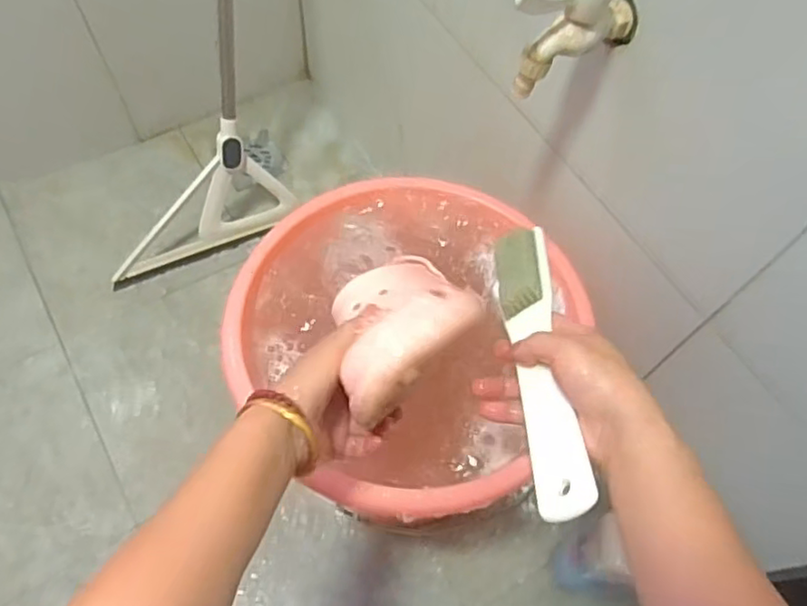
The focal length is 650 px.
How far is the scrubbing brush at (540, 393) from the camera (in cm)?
44.5
